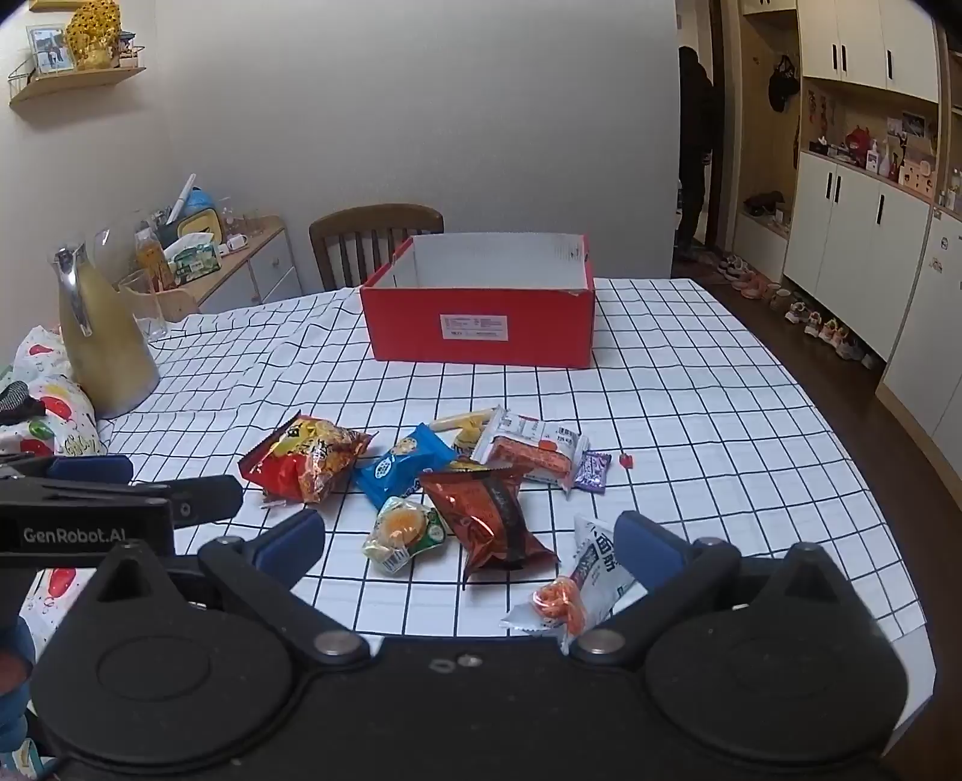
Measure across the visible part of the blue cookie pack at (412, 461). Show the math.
Actual size ~ 8.7 cm
Edge pixels: (366, 495), (441, 440)
Size in the image = sqrt((441 - 366)**2 + (495 - 440)**2) = 93 px
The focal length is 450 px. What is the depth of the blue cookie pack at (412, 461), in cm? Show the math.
Distance from the camera = focal length * actual size / size in the image = 450 * 8.7 / 93 = 42.1 cm
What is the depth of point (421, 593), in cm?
32.8
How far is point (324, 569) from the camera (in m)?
0.35
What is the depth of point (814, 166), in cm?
160.6
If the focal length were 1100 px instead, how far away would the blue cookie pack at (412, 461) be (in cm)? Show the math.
Distance from the camera = focal length * actual size / size in the image = 1100 * 8.7 / 93 = 102.9 cm
